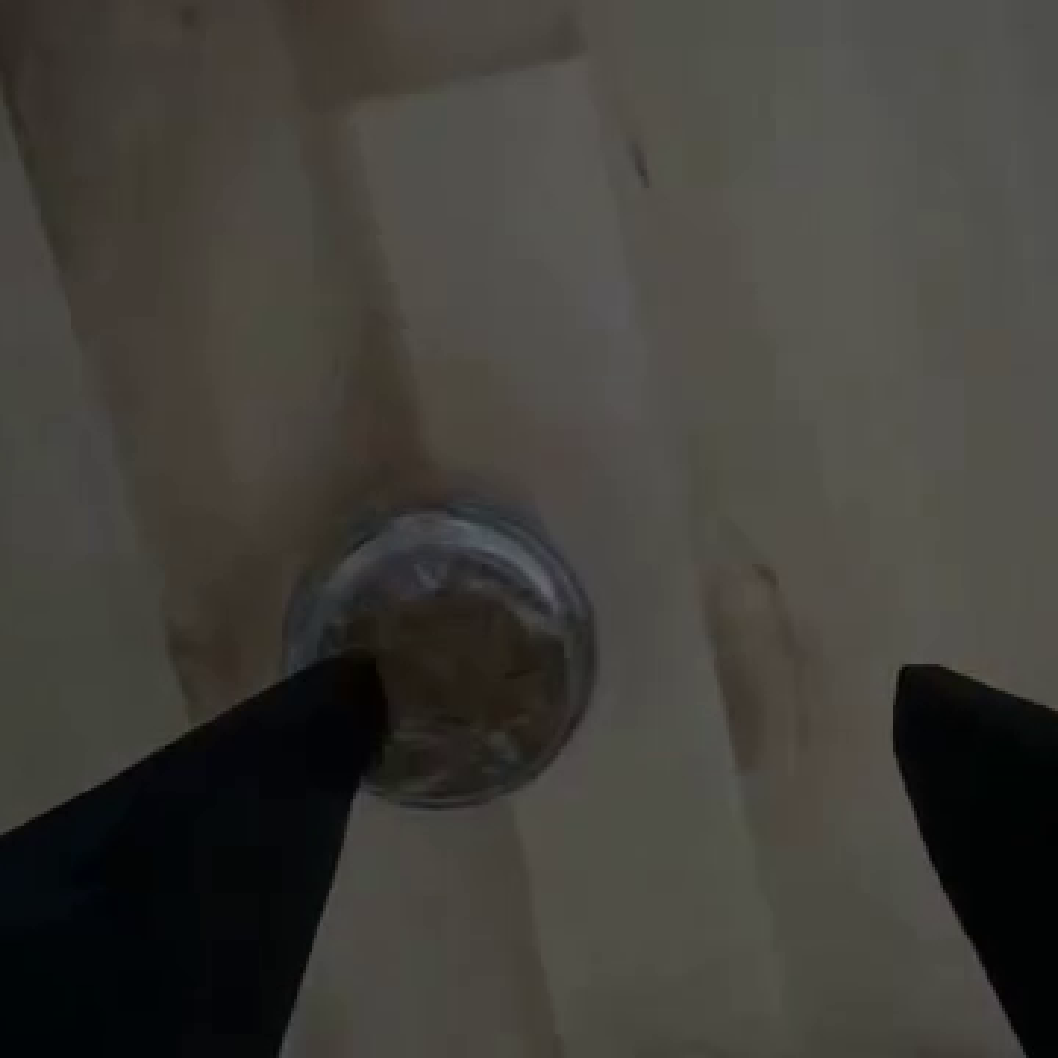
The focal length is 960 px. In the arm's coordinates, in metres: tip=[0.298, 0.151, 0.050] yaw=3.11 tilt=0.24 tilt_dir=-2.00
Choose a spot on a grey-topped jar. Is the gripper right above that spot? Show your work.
Grey-topped jar: at (445, 653)
Spot straight below the gripper: (572, 591)
Error right in the picture: about -0.022 m
Error up in the picture: about 0.004 m
Picture right, in the arm's axes = (cos(yaw), sin(yaw)) = (cos(3.11), sin(3.11)) = (-1.000, 0.032)
Picture up, in the arm's axes = (-sin(yaw), cos(yaw)) = (-0.032, -1.000)
Move = error right * picture right + error up * picture up = -0.022 * (-1.000, 0.032) + 0.004 * (-0.032, -1.000) = (0.022, -0.005) m
New position = tip + move = (0.298, 0.151) + (0.022, -0.005) = (0.320, 0.146) m
Distance to move = sqrt(0.022^2 + (-0.005)^2) = 0.023 m
Lined up (within 0.02 m)? 0.023 >= 0.02, so no
